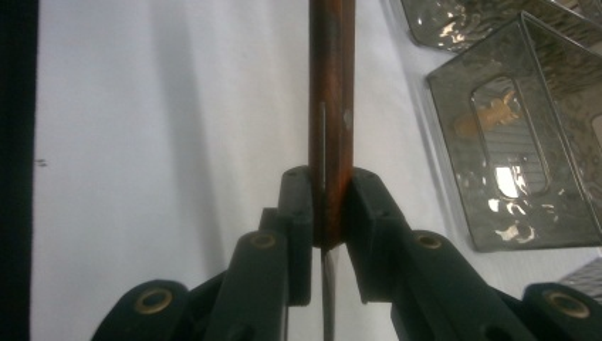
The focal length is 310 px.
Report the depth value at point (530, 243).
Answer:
about 0.198 m
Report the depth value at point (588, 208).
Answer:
about 0.172 m
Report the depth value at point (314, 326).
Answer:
about 0.151 m
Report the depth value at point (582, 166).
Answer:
about 0.367 m
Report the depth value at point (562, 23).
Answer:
about 0.280 m
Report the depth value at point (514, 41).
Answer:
about 0.200 m
